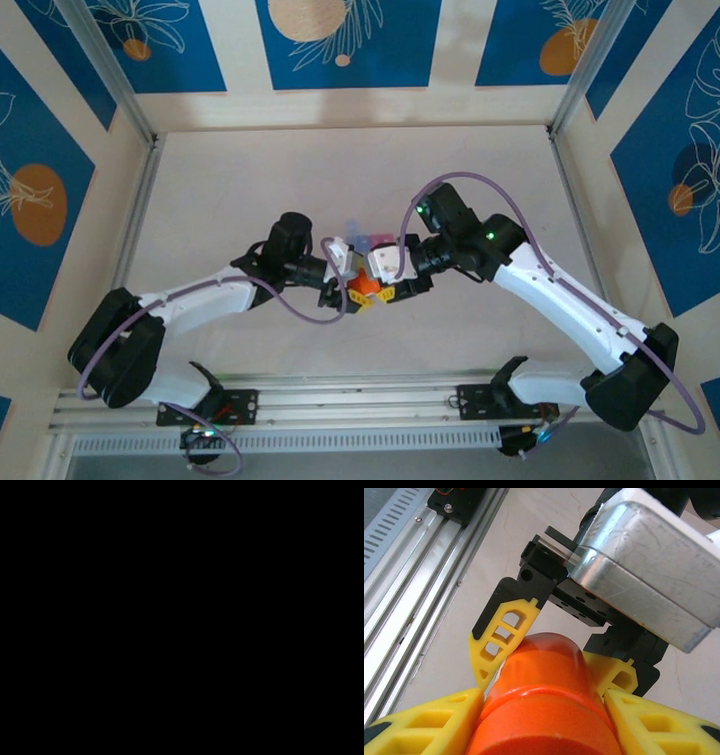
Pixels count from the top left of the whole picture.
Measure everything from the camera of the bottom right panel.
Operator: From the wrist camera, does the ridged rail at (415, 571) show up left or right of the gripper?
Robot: left
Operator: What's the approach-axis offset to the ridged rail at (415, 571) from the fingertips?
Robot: 24.5 centimetres
